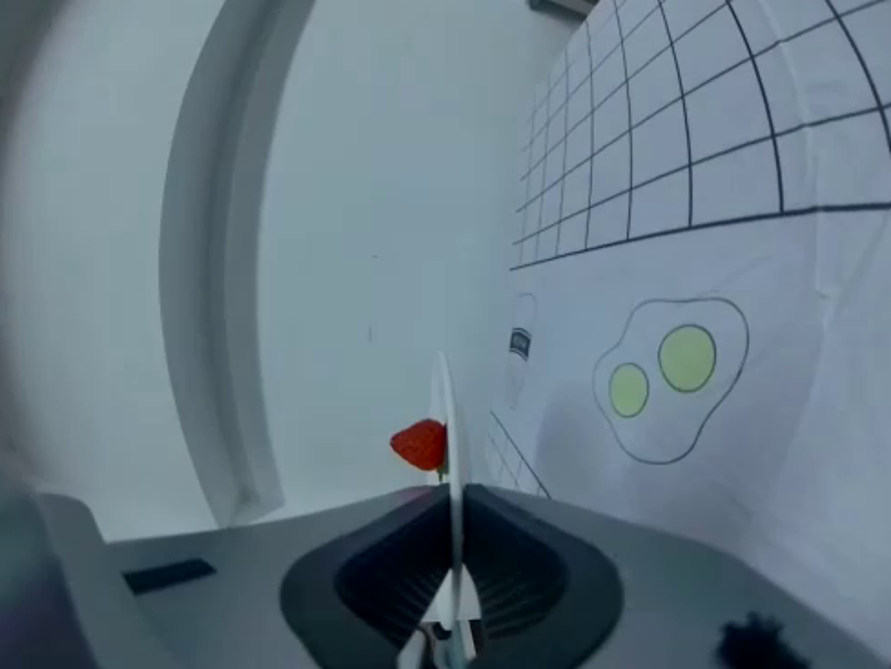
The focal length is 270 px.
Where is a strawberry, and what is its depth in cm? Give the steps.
Position in the image: (421, 443)
Edges: (416, 467), (421, 421)
Span in the image = √((421 - 416)² + (467 - 421)²) = 46 px
Real span ≈ 2.8 cm
Distance from the camera = focal length × real span / span in the image = 270 × 2.8 / 46 = 16.4 cm
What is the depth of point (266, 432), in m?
0.651
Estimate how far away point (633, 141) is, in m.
0.207
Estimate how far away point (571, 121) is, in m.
0.319
